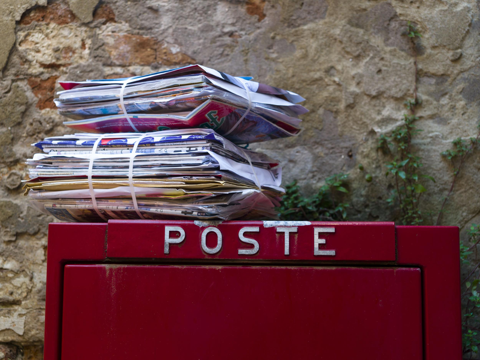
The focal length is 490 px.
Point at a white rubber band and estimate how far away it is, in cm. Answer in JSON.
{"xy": [90, 183], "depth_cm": 61.0}
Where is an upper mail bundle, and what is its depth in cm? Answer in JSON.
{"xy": [181, 105], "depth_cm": 63.9}
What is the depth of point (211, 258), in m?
0.57
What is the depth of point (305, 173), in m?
0.91
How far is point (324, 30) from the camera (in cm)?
91.1
